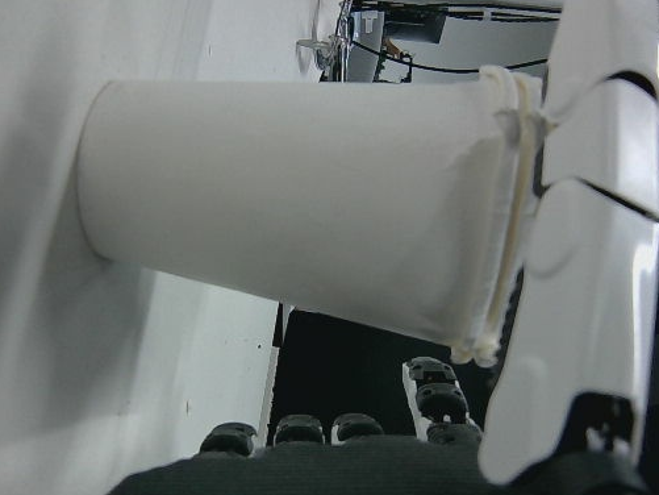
What's the depth of the surface at 66,96 in this frame?
a. 23.3 cm
b. 14.6 cm
c. 9.2 cm
b
Which is closer: the surface at 62,269, the surface at 603,260?
a. the surface at 603,260
b. the surface at 62,269
a
So how far is the surface at 124,439 from the surface at 109,428?
1.7 cm
depth from camera for the surface at 124,439
a. 6.6 cm
b. 38.3 cm
c. 11.9 cm
d. 21.3 cm
d
